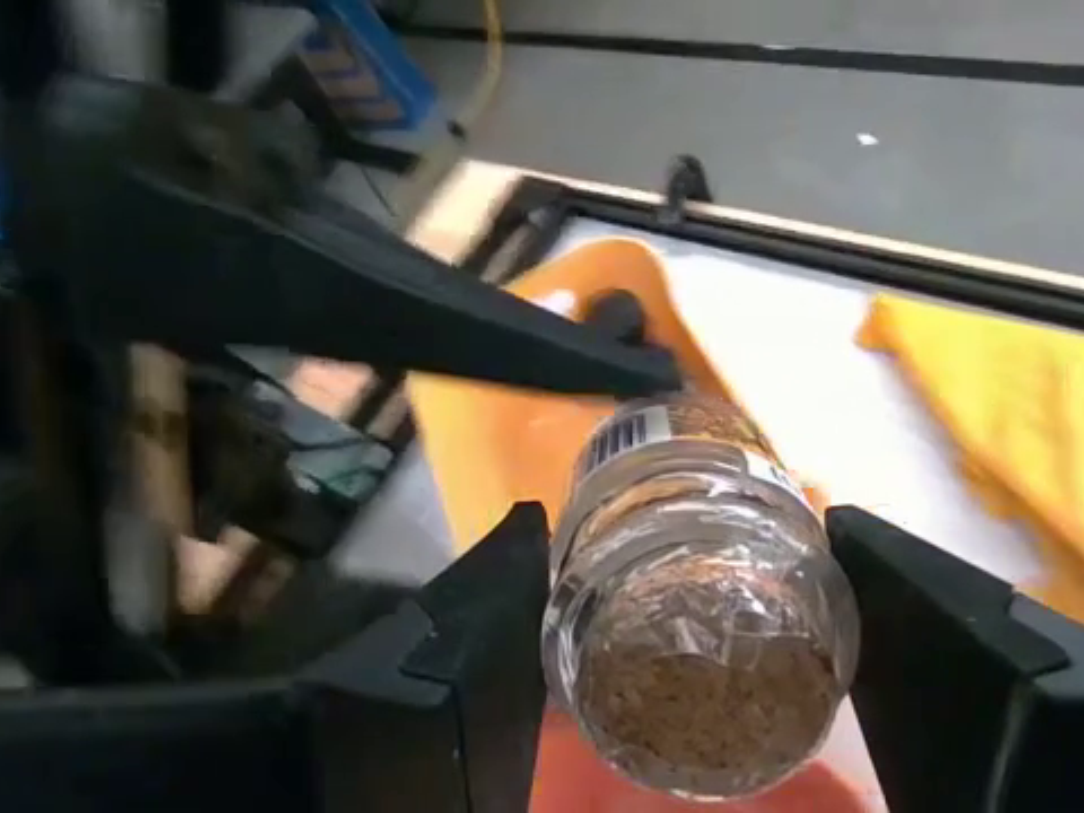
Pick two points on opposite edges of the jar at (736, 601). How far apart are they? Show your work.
Real size ≈ 3.6 cm
Edges: (553, 580), (856, 615)
Size in pixels = √((856 − 553)² + (615 − 580)²) = 305 px
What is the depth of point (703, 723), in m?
0.082
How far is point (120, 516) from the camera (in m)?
0.124
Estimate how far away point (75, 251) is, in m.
0.099
